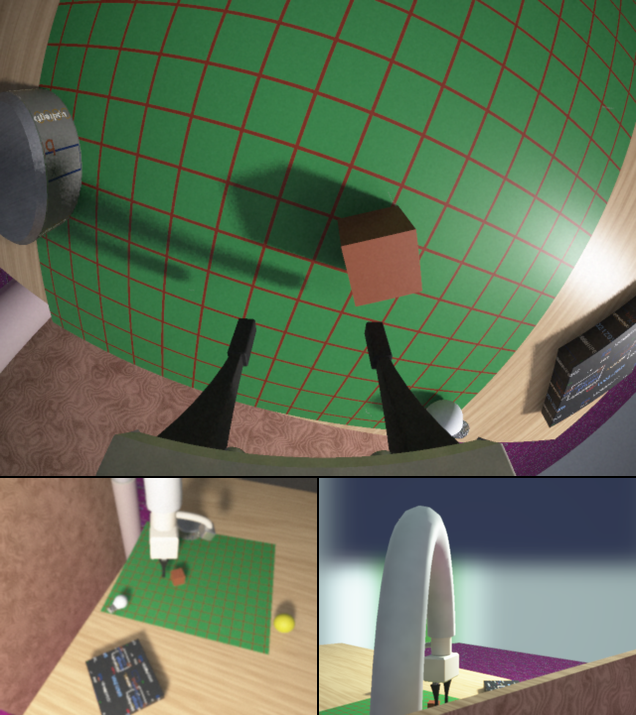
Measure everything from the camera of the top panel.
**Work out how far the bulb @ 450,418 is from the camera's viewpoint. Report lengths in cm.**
Somewhere near 16.9 centimetres.

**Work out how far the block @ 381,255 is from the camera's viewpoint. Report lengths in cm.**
Somewhere near 11.0 centimetres.

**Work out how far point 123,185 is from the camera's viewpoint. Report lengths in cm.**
Somewhere near 12.8 centimetres.

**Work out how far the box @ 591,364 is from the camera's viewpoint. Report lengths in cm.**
Somewhere near 15.7 centimetres.

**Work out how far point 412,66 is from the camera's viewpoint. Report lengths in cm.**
Somewhere near 10.6 centimetres.

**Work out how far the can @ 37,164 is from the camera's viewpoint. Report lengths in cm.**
Somewhere near 8.8 centimetres.

